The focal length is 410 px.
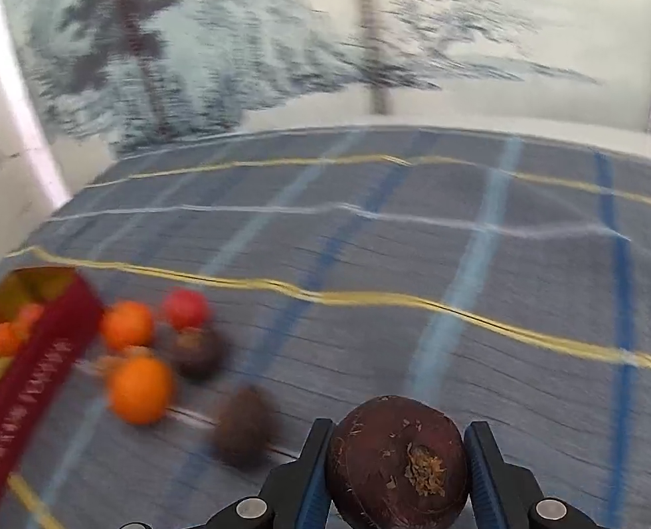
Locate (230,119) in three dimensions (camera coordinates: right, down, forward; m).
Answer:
(-0.208, -0.309, 0.823)

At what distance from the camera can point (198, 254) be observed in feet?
1.200

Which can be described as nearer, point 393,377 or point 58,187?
point 393,377

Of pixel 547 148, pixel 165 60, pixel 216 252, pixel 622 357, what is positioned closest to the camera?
pixel 622 357

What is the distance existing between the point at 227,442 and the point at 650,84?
741mm

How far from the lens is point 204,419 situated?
0.215 m

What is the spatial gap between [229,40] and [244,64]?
62mm

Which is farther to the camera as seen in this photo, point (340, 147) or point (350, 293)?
point (340, 147)

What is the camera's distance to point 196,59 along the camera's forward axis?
0.751 m

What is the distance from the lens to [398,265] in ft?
0.938

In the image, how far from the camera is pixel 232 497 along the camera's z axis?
0.172m

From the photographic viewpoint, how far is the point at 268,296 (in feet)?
0.955

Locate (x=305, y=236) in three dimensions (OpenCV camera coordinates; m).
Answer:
(-0.017, -0.023, 0.344)

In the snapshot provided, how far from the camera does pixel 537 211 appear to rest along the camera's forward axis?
0.308 meters

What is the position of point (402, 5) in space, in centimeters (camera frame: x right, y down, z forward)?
(10.7, -44.5, 58.8)

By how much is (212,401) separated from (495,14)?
26.04 inches

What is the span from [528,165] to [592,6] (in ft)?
1.210

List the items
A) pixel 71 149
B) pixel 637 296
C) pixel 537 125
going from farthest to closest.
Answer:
pixel 71 149
pixel 537 125
pixel 637 296

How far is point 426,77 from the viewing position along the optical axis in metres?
0.650

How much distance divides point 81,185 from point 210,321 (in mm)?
1065

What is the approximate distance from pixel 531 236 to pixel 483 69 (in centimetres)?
45.2

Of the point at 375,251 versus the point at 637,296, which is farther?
the point at 375,251

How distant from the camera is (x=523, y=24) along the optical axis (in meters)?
0.521
